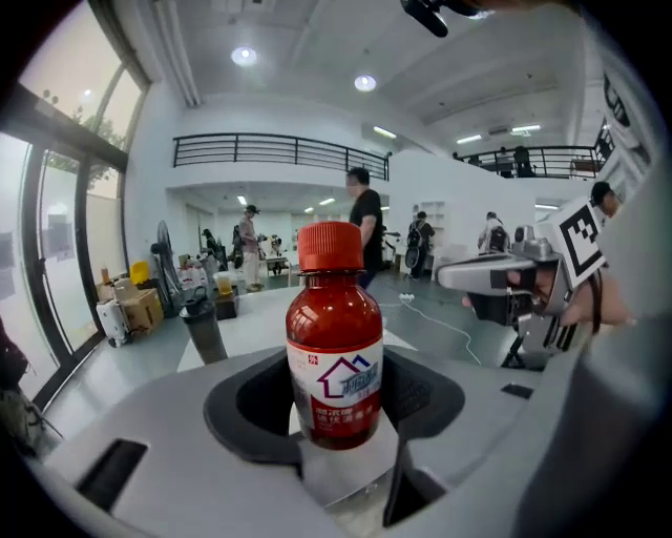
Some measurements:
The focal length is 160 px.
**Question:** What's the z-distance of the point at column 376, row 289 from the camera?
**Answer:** 3.12 meters

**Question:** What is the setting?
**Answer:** A large indoor workspace

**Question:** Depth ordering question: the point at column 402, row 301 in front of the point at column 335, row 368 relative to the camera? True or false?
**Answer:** false

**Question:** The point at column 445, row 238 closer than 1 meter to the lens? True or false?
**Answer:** false

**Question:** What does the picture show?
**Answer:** A reddish-brown bottle with a red cap stands close to the camera by the gripper, with several people in a bright, white-walled room behind it.

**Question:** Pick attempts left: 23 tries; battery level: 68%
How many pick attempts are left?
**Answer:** 23 tries

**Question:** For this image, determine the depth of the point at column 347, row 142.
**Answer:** 4.21 meters

